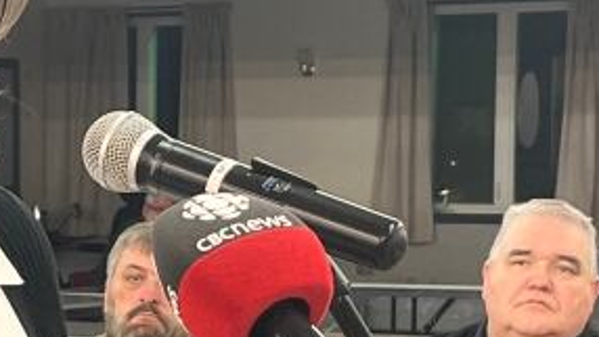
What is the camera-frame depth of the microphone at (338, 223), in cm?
138.1
